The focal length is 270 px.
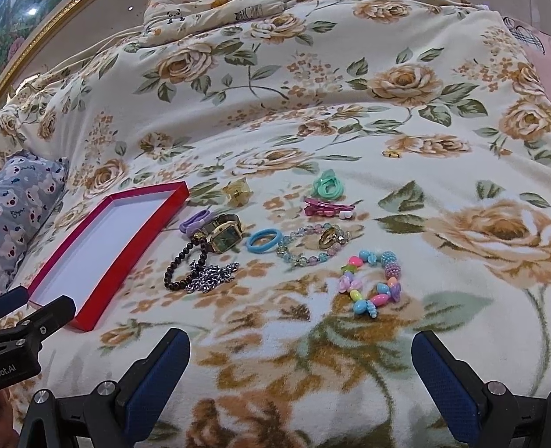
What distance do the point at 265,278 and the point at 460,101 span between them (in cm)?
58.7

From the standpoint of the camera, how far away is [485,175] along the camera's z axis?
0.273 meters

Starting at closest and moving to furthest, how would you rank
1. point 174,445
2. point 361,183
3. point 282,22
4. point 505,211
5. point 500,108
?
point 174,445
point 505,211
point 361,183
point 500,108
point 282,22

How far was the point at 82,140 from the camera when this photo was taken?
0.662 m

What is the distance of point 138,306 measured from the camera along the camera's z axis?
0.236 m

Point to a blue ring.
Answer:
[261, 241]

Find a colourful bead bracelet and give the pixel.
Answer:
[370,281]

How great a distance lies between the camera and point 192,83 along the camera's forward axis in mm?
615

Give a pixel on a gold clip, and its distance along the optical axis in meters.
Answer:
(237,193), 0.361 meters

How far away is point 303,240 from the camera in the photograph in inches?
10.25

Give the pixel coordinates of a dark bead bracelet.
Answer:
[183, 268]

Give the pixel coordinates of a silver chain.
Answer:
[212,279]

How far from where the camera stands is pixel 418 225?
23.0 cm

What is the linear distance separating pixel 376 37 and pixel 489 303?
2.184 feet

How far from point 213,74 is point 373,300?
2.169ft

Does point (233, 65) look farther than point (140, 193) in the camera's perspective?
Yes

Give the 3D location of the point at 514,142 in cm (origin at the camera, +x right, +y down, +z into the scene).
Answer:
(45.2, -17.7, 35.1)

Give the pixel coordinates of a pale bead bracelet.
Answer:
[298, 254]

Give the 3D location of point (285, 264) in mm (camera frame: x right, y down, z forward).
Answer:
(9, 35, 236)

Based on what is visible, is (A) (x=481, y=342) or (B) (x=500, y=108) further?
(B) (x=500, y=108)

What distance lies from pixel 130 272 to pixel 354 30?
27.57 inches

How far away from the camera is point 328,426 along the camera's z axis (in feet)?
0.379

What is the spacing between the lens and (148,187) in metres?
0.449
